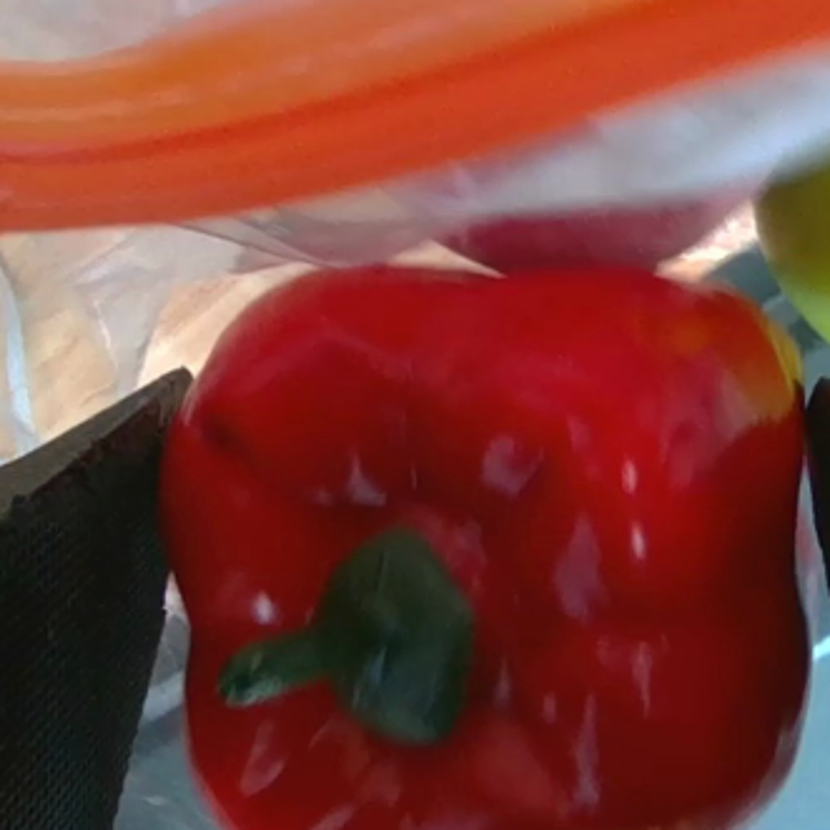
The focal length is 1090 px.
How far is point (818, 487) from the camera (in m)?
0.140
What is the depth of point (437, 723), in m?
0.108
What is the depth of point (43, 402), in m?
0.213
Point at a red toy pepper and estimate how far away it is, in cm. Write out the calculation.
Position in the image: (487, 557)
Edges: (171, 560), (793, 560)
Size in the image = 793 - 171 = 622 px
Physical size ≈ 6.8 cm
Distance from the camera = focal length · physical size / size in the image = 1090 · 6.8 / 622 = 11.9 cm
